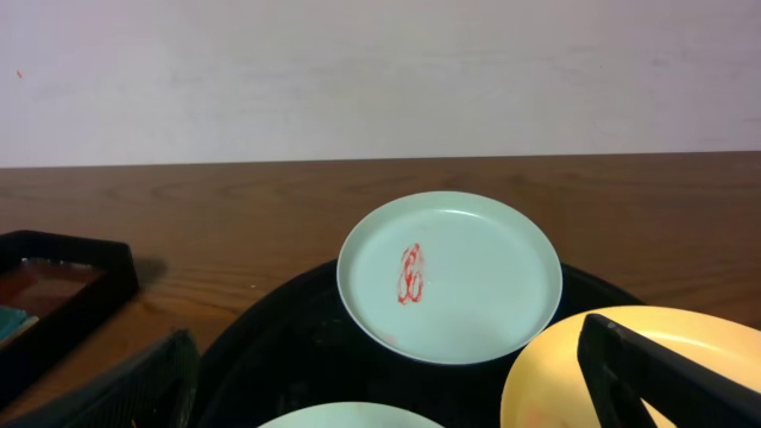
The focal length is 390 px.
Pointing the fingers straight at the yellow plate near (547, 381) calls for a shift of 0.111 m right and 0.134 m down.
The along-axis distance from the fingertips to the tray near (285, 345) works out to 0.165 m.
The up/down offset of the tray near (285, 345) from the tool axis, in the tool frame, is 0.154 m down.
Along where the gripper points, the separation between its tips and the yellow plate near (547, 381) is 0.112 m.
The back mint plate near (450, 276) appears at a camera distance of 0.341 m.
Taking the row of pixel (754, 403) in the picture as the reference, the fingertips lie above it.
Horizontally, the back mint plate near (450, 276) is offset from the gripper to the right.
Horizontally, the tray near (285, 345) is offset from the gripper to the left.
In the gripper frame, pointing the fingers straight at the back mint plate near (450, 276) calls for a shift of 0.063 m right and 0.122 m down.
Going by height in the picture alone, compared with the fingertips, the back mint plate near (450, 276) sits higher.
